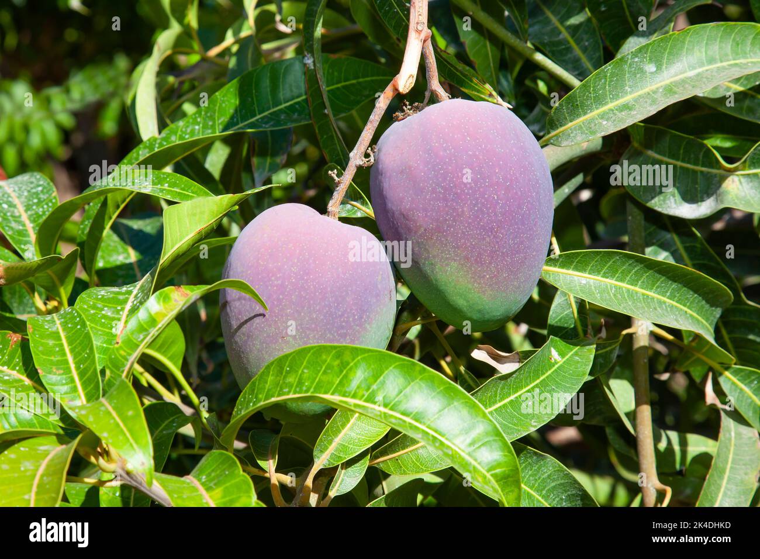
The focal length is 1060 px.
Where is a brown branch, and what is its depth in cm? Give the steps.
Position in the image: (643, 380)
Edges: (634, 202), (650, 506)
Size in the image = sqrt((650 - 634)^2 + (506 - 202)^2) = 304 px
Physical size ≈ 18.1 cm
Depth = focal length * physical size / size in the image = 1060 * 18.1 / 304 = 63.1 cm
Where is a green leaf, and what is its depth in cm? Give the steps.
Position in the image: (390, 406)
Edges: (268, 365), (516, 461)
Size in the image = sqrt((516 - 268)^2 + (461 - 365)^2) = 266 px
Physical size ≈ 12.1 cm
Depth = focal length * physical size / size in the image = 1060 * 12.1 / 266 = 48.2 cm
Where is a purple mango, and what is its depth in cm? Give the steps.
Position in the image: (466, 209)
Edges: (444, 102), (491, 328)
Size in the image = sqrt((491 - 444)^2 + (328 - 102)^2) = 231 px
Physical size ≈ 11.4 cm
Depth = focal length * physical size / size in the image = 1060 * 11.4 / 231 = 52.3 cm
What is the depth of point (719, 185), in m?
0.614
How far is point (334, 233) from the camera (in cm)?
52.0
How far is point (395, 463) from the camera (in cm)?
56.5
